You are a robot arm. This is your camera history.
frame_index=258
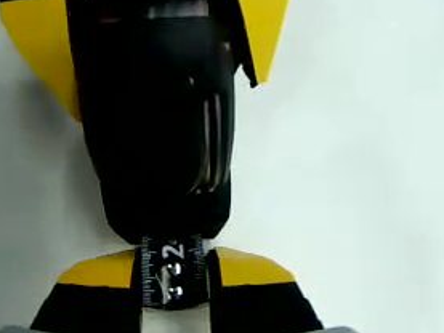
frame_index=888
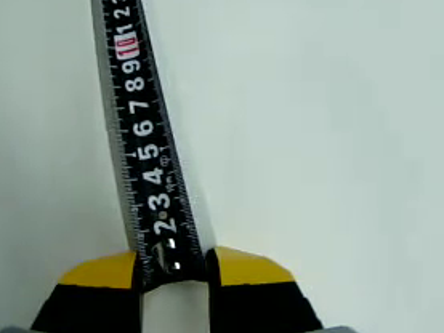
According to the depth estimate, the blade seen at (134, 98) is 5.3 inches from the camera.
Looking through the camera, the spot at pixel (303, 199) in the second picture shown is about 5.8 inches away.
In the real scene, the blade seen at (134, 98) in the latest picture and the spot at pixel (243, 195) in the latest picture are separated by 2.4 inches, point to point.
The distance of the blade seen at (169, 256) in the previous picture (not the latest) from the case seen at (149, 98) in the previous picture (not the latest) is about 2.3 inches.
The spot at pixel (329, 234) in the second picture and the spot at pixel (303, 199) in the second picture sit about 0.8 inches from each other.
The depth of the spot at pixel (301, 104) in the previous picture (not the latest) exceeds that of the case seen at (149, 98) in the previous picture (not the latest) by 3.6 inches.
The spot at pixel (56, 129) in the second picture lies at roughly 5.6 inches from the camera.
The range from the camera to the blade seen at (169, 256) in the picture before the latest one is 4.5 inches.
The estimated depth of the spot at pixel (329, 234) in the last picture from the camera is 5.7 inches.
